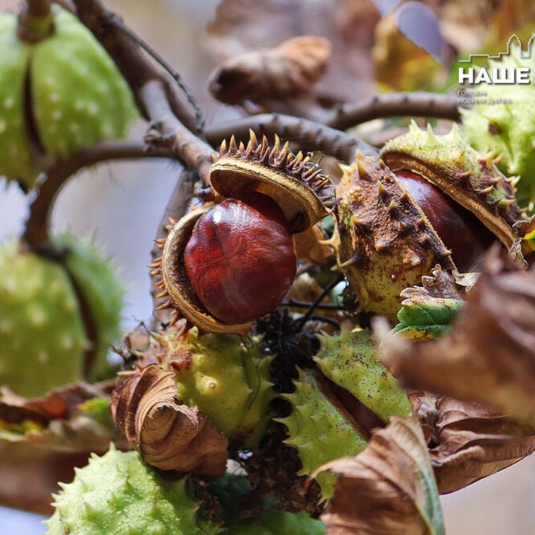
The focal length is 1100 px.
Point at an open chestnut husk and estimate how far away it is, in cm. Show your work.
Pixel: (242, 237)
Opposite edges: (190, 322), (298, 153)
Size in pixels = √((298 − 190)² + (322 − 153)²) = 201 px
Actual size ≈ 4.8 cm
Distance from the camera = focal length × actual size ÷ size in pixels = 1100 × 4.8 ÷ 201 = 26.3 cm
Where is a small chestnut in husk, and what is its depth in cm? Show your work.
Pixel: (241, 259)
Opposite edges: (231, 322), (252, 192)
Size in pixels = √((252 − 231)² + (322 − 192)²) = 132 px
Actual size ≈ 3.1 cm
Distance from the camera = focal length × actual size ÷ size in pixels = 1100 × 3.1 ÷ 132 = 25.8 cm
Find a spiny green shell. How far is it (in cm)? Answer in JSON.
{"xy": [54, 94], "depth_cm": 36.0}
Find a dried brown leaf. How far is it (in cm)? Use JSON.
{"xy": [54, 418], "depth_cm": 32.8}
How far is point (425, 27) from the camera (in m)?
0.460
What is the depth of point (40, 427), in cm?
33.0
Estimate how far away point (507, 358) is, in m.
0.209
